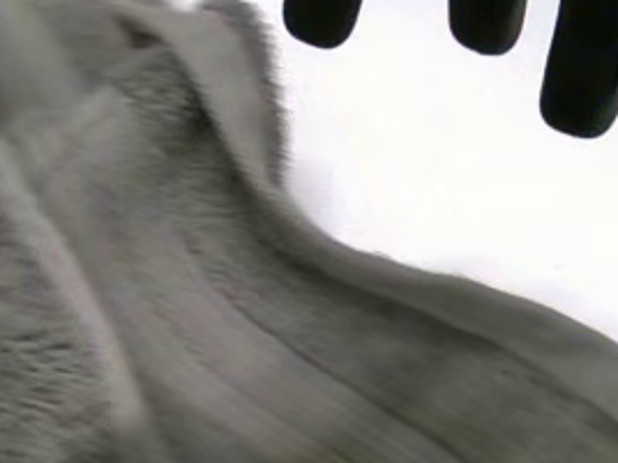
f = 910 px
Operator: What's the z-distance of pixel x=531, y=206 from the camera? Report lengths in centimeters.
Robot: about 35.4cm
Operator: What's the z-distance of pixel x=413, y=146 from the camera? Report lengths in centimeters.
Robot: about 37.1cm
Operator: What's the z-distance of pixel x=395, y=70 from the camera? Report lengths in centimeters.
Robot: about 41.4cm
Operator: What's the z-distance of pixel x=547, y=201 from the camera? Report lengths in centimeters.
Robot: about 35.8cm
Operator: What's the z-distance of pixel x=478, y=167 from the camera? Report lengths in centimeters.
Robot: about 36.7cm
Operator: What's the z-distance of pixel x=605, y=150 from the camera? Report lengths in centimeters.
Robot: about 39.7cm
